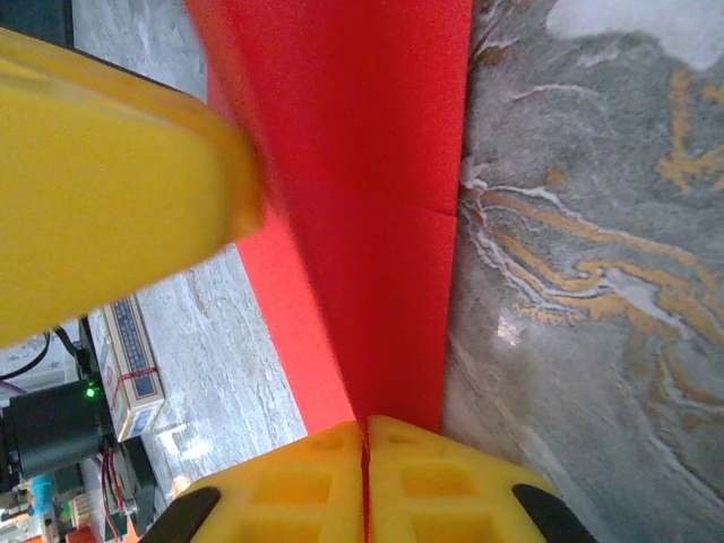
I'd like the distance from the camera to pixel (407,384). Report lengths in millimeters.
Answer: The depth is 84 mm.
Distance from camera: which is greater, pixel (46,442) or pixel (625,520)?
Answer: Pixel (46,442) is further.
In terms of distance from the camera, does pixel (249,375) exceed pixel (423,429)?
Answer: yes
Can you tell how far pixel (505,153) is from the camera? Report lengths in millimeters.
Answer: 67 mm, roughly.
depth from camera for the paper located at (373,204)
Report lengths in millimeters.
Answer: I'd say 79 mm.
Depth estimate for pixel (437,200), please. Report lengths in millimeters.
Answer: Pixel (437,200) sits about 74 mm away.
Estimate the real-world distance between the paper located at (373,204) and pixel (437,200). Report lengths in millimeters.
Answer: Somewhere around 11 mm.
